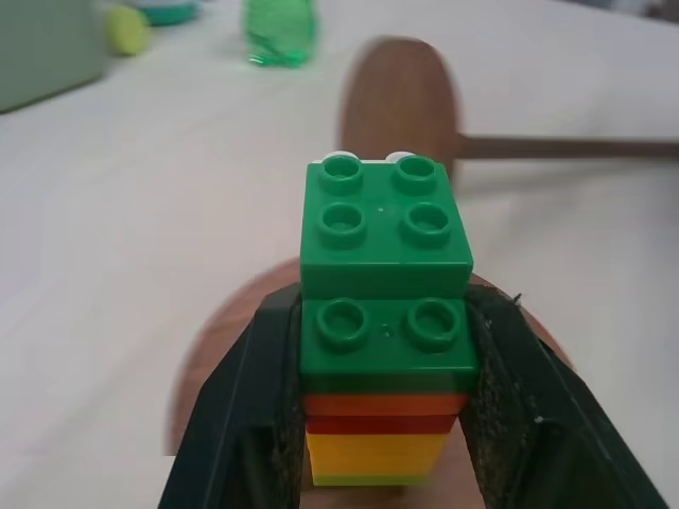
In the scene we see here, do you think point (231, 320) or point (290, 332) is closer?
point (290, 332)

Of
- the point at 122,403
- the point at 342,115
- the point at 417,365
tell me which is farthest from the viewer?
the point at 342,115

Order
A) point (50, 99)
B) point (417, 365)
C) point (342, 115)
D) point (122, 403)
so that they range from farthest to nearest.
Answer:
point (50, 99)
point (342, 115)
point (122, 403)
point (417, 365)

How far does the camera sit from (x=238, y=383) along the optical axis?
62 mm

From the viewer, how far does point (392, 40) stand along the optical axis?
18.1 cm

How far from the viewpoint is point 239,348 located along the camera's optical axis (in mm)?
68

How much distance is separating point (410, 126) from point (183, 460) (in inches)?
6.03

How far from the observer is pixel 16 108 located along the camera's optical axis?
0.277 meters

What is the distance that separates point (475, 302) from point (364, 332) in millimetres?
23

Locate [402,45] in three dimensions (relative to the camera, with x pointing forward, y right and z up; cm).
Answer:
(17.5, 2.6, 8.9)

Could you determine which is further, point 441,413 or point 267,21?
point 267,21

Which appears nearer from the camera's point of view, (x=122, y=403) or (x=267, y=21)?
(x=122, y=403)

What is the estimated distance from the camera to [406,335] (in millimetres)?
76

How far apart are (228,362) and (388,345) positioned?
0.090ft

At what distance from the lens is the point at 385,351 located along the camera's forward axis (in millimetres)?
74

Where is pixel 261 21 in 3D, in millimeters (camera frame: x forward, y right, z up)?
(337, -63, 191)

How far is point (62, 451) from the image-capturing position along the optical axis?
0.130m

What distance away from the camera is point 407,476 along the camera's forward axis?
0.327ft

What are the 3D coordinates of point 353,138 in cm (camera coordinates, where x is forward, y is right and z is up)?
(21.3, 0.7, 6.0)

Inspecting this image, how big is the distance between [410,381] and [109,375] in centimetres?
12.2

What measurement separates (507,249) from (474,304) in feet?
0.455

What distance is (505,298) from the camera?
0.262 ft

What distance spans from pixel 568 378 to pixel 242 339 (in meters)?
0.051
